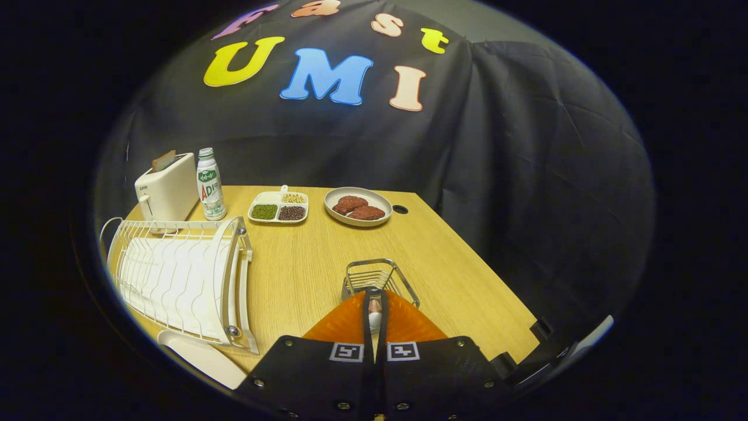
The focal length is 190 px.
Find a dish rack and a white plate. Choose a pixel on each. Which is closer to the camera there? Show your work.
Dish rack: at (383, 278), depth ≈ 35.6 cm
White plate: at (375, 199), depth ≈ 63.9 cm
Compare the depths: 35.6 < 63.9
Closer to the camera: dish rack
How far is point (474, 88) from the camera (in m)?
0.70
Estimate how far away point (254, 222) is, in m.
0.44
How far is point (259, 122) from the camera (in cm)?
51.9
